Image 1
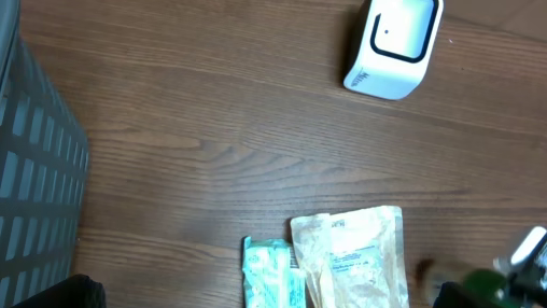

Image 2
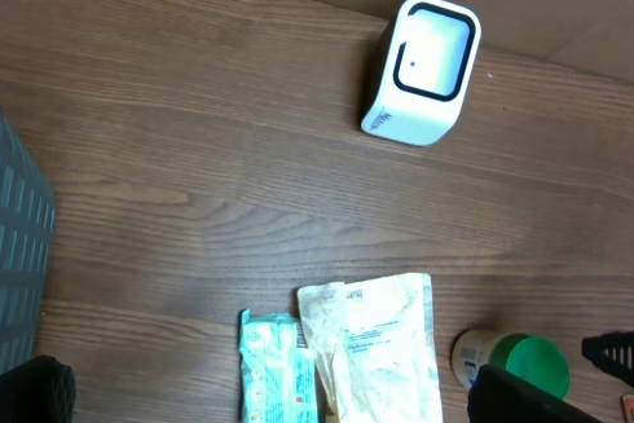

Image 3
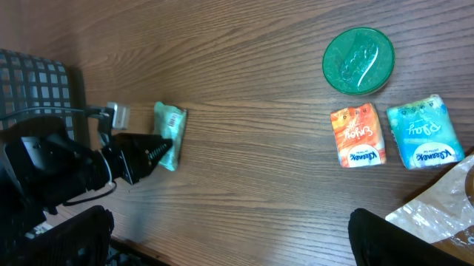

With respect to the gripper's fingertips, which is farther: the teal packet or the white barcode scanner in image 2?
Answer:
The white barcode scanner.
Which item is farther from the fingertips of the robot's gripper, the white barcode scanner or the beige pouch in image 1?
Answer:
The white barcode scanner.
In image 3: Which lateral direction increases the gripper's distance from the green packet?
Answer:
Right.
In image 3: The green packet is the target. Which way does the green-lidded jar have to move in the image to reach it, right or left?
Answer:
Left.
